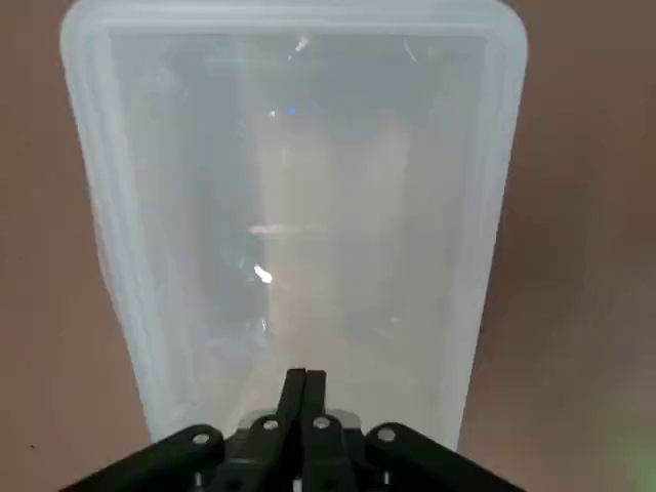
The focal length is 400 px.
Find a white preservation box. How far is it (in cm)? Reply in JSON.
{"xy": [297, 159], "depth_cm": 23.9}
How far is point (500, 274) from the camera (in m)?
0.30
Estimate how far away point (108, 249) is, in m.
0.26
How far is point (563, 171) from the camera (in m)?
0.27
